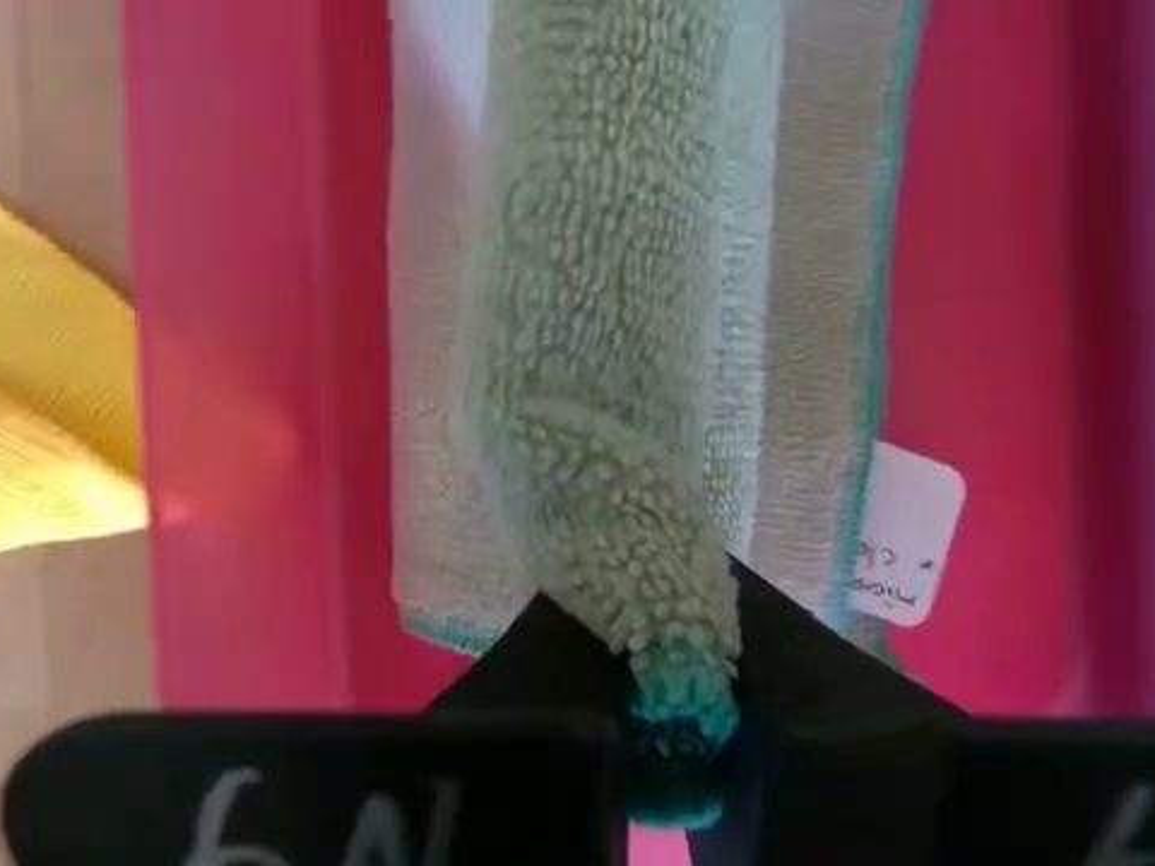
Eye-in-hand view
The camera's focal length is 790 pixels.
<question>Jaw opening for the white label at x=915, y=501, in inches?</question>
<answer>I'd say 0.8 inches.</answer>
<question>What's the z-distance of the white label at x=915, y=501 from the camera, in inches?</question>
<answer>6.8 inches.</answer>
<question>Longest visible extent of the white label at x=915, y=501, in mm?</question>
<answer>It measures roughly 36 millimetres.</answer>
